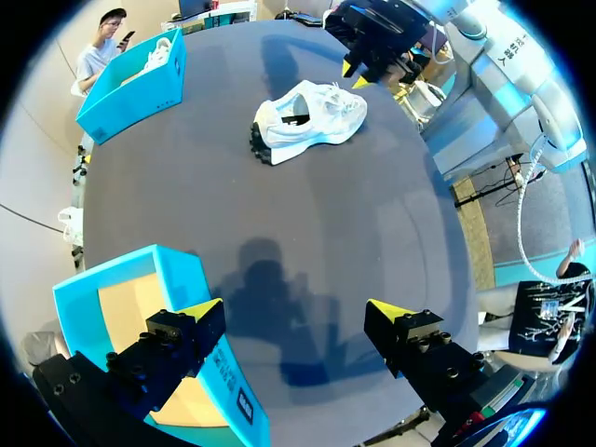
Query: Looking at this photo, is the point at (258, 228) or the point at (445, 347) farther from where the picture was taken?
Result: The point at (258, 228).
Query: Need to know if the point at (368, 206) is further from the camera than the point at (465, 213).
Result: No.
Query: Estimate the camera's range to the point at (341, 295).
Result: Around 0.333 meters.
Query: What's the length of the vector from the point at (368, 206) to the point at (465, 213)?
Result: Around 1.518 meters.
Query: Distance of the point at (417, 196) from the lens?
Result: Around 0.409 meters.
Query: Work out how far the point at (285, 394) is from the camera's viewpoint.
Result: Around 0.275 meters.
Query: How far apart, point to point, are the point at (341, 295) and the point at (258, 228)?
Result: Around 0.190 meters.
